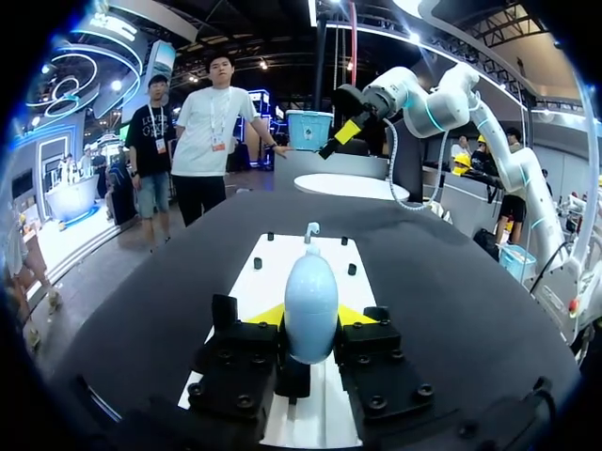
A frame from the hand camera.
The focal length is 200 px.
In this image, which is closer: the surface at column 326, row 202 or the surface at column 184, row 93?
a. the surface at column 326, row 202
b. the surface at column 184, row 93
a.
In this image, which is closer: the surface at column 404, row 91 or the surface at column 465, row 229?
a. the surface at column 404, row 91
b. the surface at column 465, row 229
a.
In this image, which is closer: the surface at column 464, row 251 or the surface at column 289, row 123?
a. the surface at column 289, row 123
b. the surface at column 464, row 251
b.
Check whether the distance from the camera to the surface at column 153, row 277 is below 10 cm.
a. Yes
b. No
b.
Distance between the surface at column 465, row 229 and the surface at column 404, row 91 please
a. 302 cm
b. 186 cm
b.
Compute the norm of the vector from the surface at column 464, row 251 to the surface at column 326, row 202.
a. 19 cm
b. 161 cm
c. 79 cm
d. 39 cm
d.
